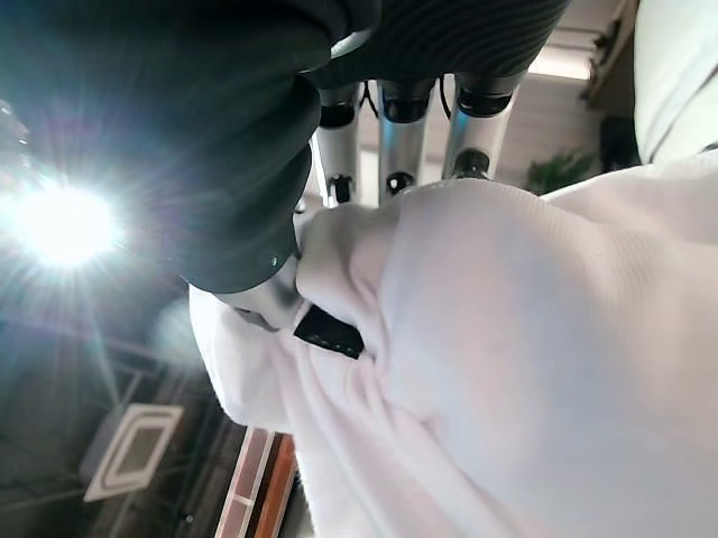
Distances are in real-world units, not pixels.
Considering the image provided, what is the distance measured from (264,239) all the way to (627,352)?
7.2cm

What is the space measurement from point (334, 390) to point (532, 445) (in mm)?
46

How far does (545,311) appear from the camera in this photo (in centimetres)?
7.1

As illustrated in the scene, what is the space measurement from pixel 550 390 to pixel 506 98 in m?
0.083

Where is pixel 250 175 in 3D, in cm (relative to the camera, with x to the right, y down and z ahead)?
(-1.2, -1.4, 4.5)

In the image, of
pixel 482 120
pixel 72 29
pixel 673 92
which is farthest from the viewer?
pixel 673 92

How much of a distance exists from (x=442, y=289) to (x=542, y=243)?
0.022 m

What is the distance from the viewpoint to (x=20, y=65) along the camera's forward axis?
0.029 meters

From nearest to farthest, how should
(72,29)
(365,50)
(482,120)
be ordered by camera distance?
(72,29) → (365,50) → (482,120)

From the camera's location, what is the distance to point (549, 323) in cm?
7.1

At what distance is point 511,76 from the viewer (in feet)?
0.288

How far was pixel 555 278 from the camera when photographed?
0.070 meters

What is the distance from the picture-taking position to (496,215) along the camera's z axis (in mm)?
76

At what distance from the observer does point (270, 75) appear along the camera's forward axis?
0.128ft

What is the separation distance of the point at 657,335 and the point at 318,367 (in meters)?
0.074

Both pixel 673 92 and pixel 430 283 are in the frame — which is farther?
pixel 673 92

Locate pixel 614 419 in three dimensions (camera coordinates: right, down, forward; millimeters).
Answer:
(54, 27, 69)

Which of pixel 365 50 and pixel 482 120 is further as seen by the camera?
pixel 482 120

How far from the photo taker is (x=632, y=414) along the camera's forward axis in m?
0.068

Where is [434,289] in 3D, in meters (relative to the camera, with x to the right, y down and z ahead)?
(0.020, 0.001, 0.077)

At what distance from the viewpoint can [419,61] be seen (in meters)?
0.076

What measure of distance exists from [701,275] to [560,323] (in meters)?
0.032

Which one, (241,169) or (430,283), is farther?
(430,283)
